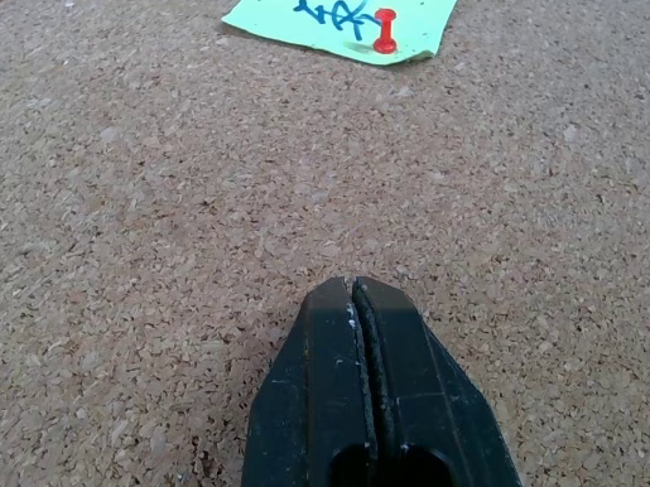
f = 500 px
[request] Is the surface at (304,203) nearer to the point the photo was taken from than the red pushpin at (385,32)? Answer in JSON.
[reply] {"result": true}
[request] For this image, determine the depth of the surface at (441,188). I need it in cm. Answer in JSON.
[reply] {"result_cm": 13.1}
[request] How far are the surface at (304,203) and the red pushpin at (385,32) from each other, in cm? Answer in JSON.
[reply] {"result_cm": 8.3}
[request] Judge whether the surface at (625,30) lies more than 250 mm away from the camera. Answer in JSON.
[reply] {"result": false}
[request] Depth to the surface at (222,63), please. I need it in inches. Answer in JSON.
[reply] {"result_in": 6.2}
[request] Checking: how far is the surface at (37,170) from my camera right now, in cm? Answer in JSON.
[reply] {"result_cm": 12.4}
